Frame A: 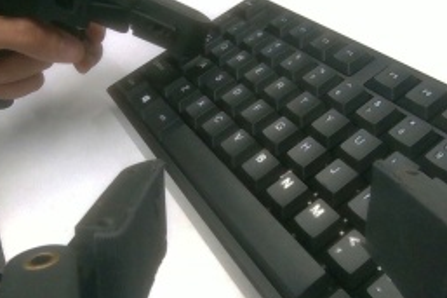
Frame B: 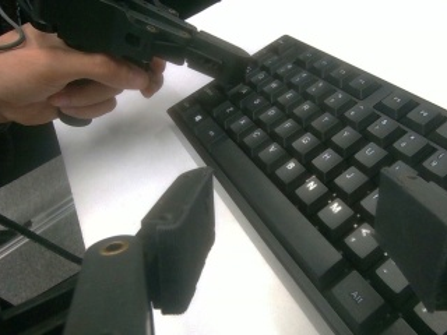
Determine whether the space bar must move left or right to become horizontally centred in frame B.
Left.
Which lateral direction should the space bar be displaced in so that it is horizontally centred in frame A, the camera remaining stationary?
Left.
